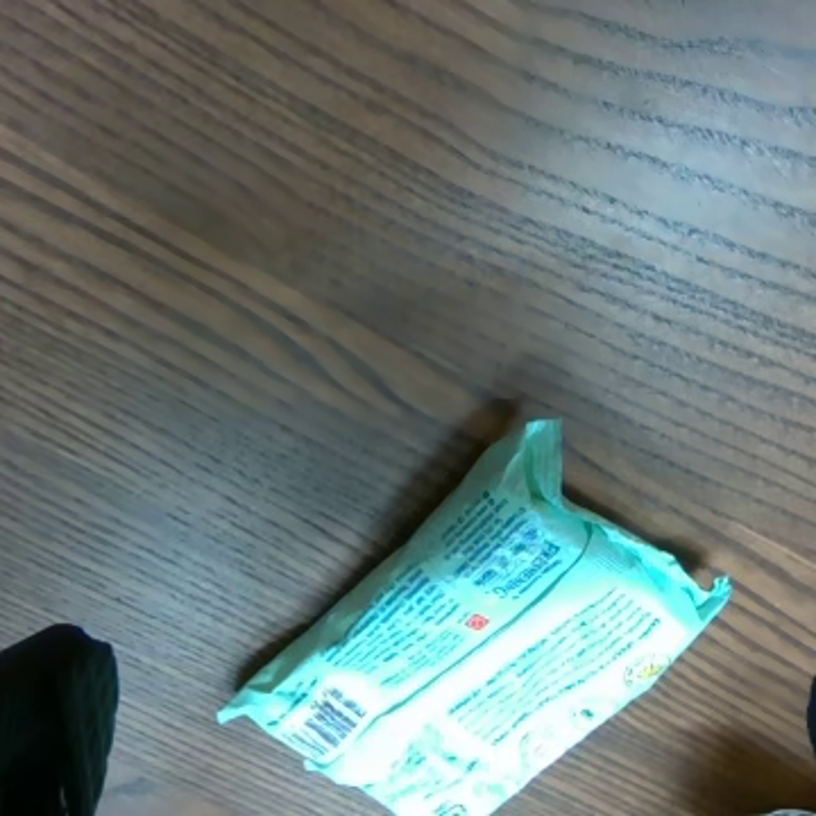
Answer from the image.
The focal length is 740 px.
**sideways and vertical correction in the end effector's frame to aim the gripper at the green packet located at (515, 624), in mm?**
In the gripper's own frame, pointing the fingers straight at the green packet located at (515, 624) calls for a shift of 15 mm to the right and 55 mm down.

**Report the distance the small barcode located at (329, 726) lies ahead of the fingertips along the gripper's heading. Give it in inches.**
2.8 in forward.

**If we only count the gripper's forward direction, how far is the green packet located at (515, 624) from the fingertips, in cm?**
Estimated 6.8 cm.

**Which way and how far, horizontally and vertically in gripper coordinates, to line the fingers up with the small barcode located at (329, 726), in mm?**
The gripper should go 34 mm to the left and 93 mm down.

